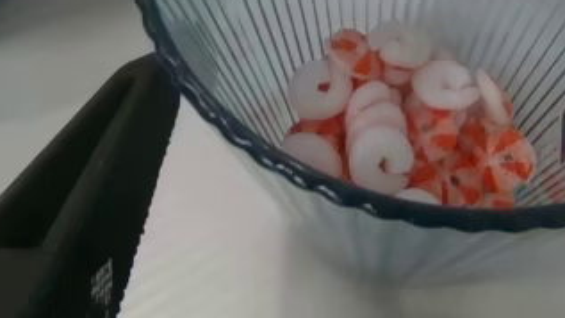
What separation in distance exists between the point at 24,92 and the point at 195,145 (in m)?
0.06

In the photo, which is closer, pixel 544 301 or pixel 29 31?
pixel 544 301

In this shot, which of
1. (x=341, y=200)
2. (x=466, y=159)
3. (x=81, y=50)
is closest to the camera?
(x=341, y=200)

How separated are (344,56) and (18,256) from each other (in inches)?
3.72

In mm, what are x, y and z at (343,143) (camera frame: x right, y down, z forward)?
(16, -4, 145)

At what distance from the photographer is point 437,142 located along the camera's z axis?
0.14 metres

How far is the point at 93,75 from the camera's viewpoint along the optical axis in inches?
7.57

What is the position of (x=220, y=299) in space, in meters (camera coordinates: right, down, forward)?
(-0.017, 0.038, 0.166)

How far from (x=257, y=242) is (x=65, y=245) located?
9.4 centimetres

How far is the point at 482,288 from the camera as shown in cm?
16.0

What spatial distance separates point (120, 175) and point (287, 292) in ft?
0.27

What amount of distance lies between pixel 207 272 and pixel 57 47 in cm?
9.2

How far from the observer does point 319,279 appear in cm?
16.5

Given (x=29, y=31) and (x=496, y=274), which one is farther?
(x=29, y=31)

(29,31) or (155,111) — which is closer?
(155,111)

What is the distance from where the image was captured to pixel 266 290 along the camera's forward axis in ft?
0.54

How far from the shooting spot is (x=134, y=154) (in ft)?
0.33

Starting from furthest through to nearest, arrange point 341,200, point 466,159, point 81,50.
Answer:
point 81,50
point 466,159
point 341,200

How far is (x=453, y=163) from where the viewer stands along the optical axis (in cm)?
14.4

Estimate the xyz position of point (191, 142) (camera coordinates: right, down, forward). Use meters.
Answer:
(-0.027, -0.006, 0.182)

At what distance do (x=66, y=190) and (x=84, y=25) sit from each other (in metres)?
0.13

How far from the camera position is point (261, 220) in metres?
0.17

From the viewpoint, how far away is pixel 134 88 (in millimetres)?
103
